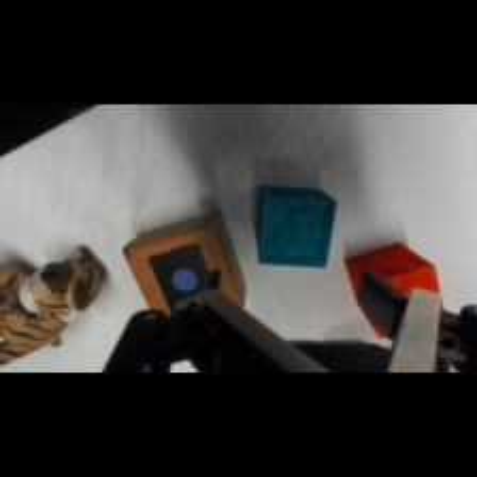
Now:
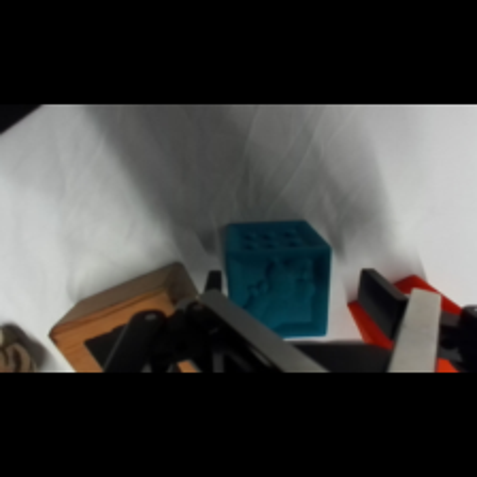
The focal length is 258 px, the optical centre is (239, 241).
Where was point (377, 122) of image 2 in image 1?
[382, 119]
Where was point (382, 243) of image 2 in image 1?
[376, 214]
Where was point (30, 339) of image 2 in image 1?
[96, 259]
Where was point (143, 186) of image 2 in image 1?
[202, 149]
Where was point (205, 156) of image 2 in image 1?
[251, 131]
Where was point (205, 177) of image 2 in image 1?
[249, 147]
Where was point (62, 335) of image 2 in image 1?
[133, 250]
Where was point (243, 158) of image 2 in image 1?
[279, 136]
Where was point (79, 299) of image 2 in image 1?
[140, 231]
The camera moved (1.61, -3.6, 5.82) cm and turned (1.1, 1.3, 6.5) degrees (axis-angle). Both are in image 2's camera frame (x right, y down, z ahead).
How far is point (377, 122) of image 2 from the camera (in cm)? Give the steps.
Match in image 1: (382, 119)
Lens distortion: small
Corrected for the turn = (382, 119) rotated by (-1.1, -1.3, -6.5) degrees = (359, 112)
Shift in x = 359 - 377 = -18 px
Pixels from centre = 359 - 239 = 120 px
Depth = (focal length * move right - pixels from centre * move ahead) / shift = (258 * 1.61 - 120 * 5.82) / (-18) = (415.38 - 698.4) / (-18) = -283.02 / (-18) = 15.7 cm
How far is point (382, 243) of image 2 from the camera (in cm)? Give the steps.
Match in image 1: (376, 214)
Lens distortion: small
Corrected for the turn = (376, 214) rotated by (-1.1, -1.3, -6.5) degrees = (365, 204)
Shift in y = 204 - 243 = -39 px
Pixels from centre = 204 - 241 = -37 px
Depth = (focal length * move down - pixels from centre * move ahead) / shift = (258 * (-3.6) - (-37) * 5.82) / (-39) = (-928.8 - (-215.34)) / (-39) = -713.46 / (-39) = 18.3 cm
